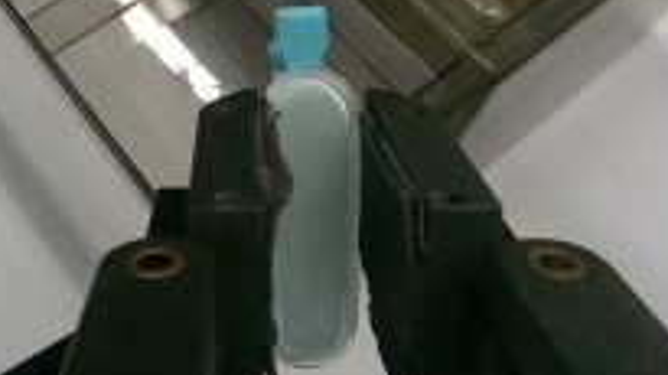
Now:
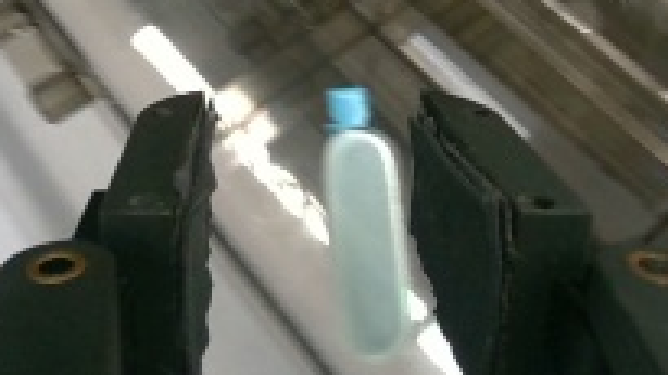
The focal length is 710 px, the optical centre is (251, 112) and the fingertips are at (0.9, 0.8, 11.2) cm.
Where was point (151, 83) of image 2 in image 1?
out of view
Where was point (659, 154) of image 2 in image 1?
[442, 30]
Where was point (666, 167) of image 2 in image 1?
[446, 39]
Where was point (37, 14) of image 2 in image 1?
out of view
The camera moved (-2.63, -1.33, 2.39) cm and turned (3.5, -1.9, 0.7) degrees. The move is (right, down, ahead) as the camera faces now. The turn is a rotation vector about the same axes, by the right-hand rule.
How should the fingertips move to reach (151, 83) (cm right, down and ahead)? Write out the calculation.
Same point in image 1: out of view, so can't triangulate
Depth by eye ≈ 24.7 cm
Right of the camera = (x − centre x) × depth / focal length = (151 − 251) × 24.7 / 710 = -3.5 cm
Down from the camera = (y − centre y) × depth / focal length = (83 − 112) × 24.7 / 710 = -1.0 cm
Offset = (right, down, depth) − fingertips = (-3.5, -1.0, 24.7) − (0.9, 0.8, 11.2) = (-4.4, -1.8, 13.5) cm
Is that point where the fingertips would close? no
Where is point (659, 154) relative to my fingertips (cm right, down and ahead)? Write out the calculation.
Same point in image 1: (442, 30)
Lens distortion: small
Corrected for the turn = (442, 30) rotated by (-3.5, 1.9, -0.7) degrees = (466, 71)
Parallax in x = 466 − 659 = -193 px
Pixels from centre = 466 − 251 = 215 px
Depth = (focal length × move right − pixels from centre × move ahead) / parallax = (710 × (-2.63) − 215 × 2.39) / (-193) = (-1867.3 − 513.85) / (-193) = -2381.15 / (-193) = 12.3 cm
Right of the camera = (x − centre x) × depth / focal length = (659 − 251) × 12.3 / 710 = 7.1 cm
Down from the camera = (y − centre y) × depth / focal length = (154 − 112) × 12.3 / 710 = 0.7 cm
Offset = (right, down, depth) − fingertips = (7.1, 0.7, 12.3) − (0.9, 0.8, 11.2) = (6.2, -0.1, 1.1) cm
Is that point where the fingertips would close? no
